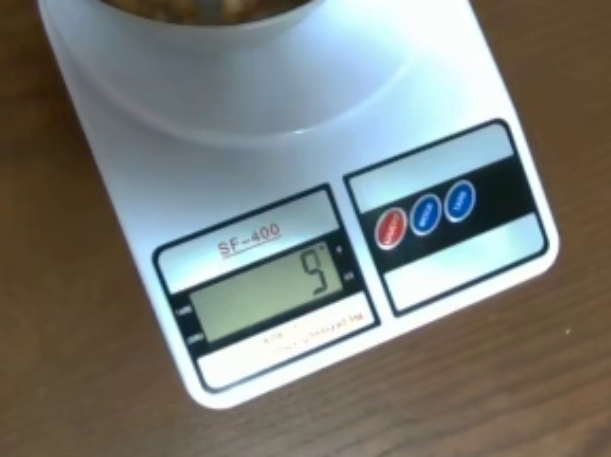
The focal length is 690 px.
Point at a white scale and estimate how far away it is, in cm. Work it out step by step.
Location: (311, 153)
Endpoints: (111, 195), (488, 50)
Size in pixels = √((488 - 111)² + (195 - 50)²) = 404 px
Real size ≈ 15.0 cm
Distance = focal length · real size / size in pixels = 690 · 15.0 / 404 = 25.6 cm
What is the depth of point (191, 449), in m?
0.254
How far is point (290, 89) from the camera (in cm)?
23.3
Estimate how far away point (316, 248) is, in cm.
24.9
